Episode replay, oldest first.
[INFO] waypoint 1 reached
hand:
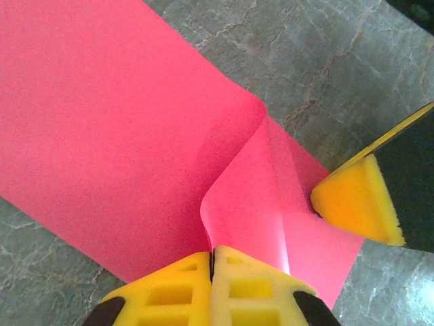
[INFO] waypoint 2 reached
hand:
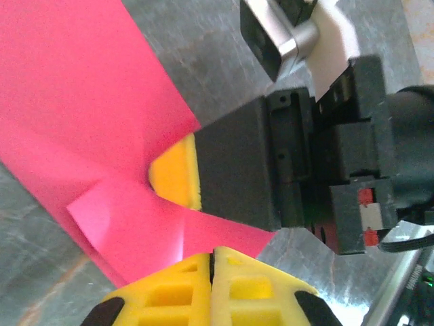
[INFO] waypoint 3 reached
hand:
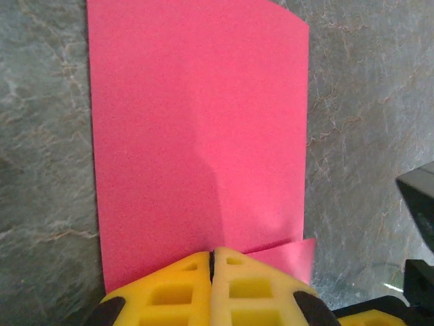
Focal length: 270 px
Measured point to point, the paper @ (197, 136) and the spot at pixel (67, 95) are 4.0 cm apart.
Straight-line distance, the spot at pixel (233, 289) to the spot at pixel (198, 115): 5.4 cm.
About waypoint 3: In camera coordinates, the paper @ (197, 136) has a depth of 8.9 cm.
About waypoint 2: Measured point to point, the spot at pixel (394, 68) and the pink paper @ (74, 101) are 41.3 cm apart.
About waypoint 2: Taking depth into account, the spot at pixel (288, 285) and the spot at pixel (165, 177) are 8.1 cm apart.
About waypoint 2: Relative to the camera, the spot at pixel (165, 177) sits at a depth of 13.1 cm.
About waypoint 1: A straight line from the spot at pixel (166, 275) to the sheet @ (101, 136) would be 6.1 cm long.
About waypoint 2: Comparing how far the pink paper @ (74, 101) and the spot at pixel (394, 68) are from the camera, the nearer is the pink paper @ (74, 101).
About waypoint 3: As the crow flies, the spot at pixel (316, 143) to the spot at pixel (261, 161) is 4.8 cm.
